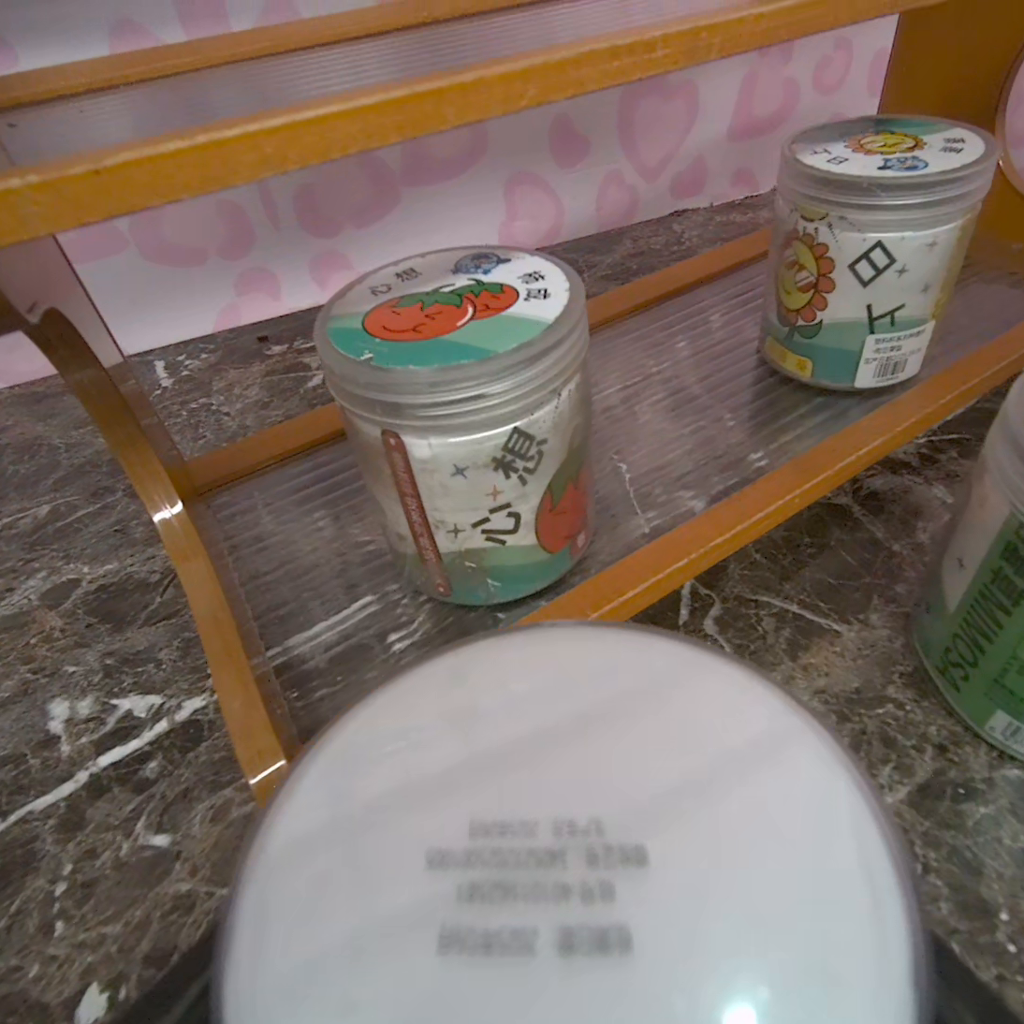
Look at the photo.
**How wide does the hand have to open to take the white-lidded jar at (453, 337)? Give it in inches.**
2.9 in

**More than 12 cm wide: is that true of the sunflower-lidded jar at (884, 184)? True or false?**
false

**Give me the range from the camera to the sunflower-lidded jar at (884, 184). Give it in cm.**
24.0 cm

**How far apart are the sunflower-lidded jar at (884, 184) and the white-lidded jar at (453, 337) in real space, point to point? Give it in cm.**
18.2 cm

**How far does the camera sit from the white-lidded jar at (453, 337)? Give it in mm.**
177 mm

